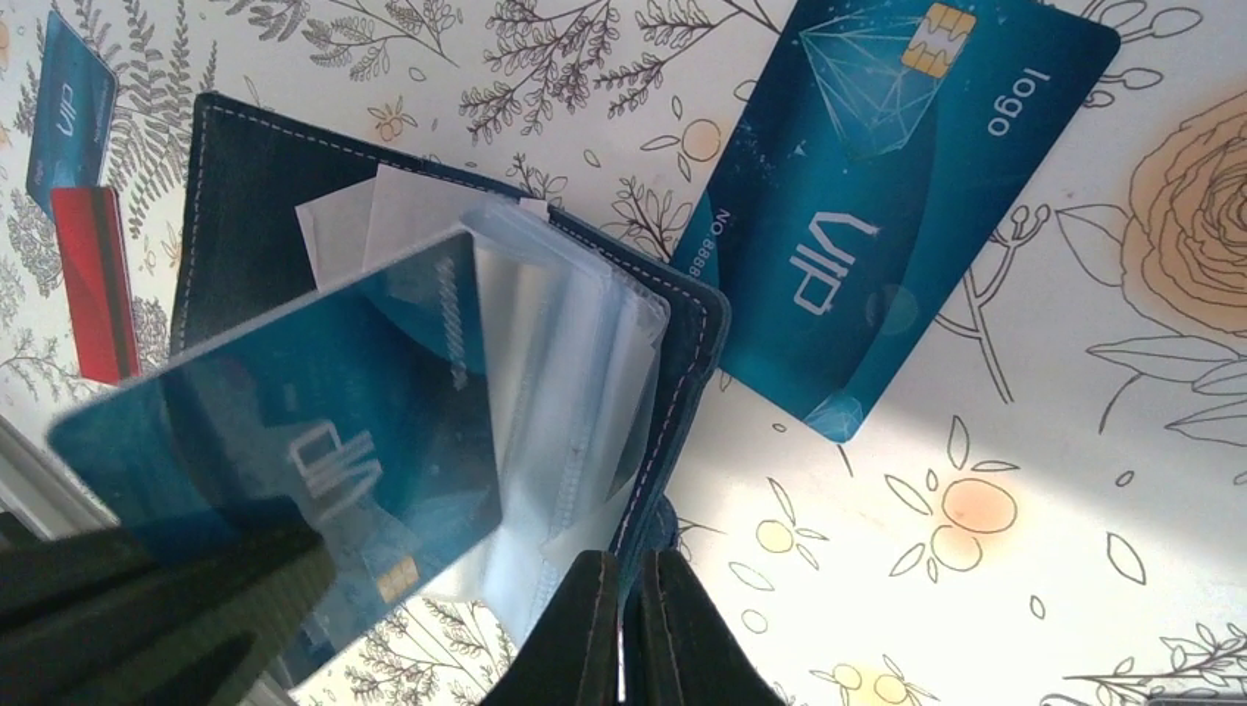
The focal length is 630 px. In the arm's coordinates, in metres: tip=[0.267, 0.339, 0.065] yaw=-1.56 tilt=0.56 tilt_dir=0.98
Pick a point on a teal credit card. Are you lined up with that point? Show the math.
Teal credit card: pixel (294, 443)
Going straight down, the gripper lands at: (753, 477)
Gap right in the image ~ -0.039 m
Gap up in the image ~ 0.024 m
Image right, in the arm's axes = (cos(yaw), sin(yaw)) = (cos(-1.56), sin(-1.56)) = (0.011, -1.000)
Image up, in the arm's axes = (-sin(yaw), cos(yaw)) = (1.000, 0.011)
Move = gap right * image right + gap up * image up = -0.039 * (0.011, -1.000) + 0.024 * (1.000, 0.011) = (0.024, 0.039) m
Goal = tip + move = (0.267, 0.339) + (0.024, 0.039) = (0.291, 0.378) m
Distance to move = sqrt(0.024**2 + 0.039**2) = 0.046 m
Lined up (within 0.02 m)? 0.046 >= 0.02, so no
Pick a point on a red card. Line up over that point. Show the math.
Red card: pixel (94, 281)
Going straight down, the gripper lands at: (753, 477)
Gap right in the image ~ -0.293 m
Gap up in the image ~ 0.047 m
Image right, in the arm's axes = (cos(yaw), sin(yaw)) = (cos(-1.56), sin(-1.56)) = (0.011, -1.000)
Image up, in the arm's axes = (-sin(yaw), cos(yaw)) = (1.000, 0.011)
Move = gap right * image right + gap up * image up = -0.293 * (0.011, -1.000) + 0.047 * (1.000, 0.011) = (0.044, 0.294) m
Goal = tip + move = (0.267, 0.339) + (0.044, 0.294) = (0.311, 0.633) m
Distance to move = sqrt(0.044**2 + 0.294**2) = 0.297 m
Lined up to begin with (within 0.02 m)? 0.297 >= 0.02, so no
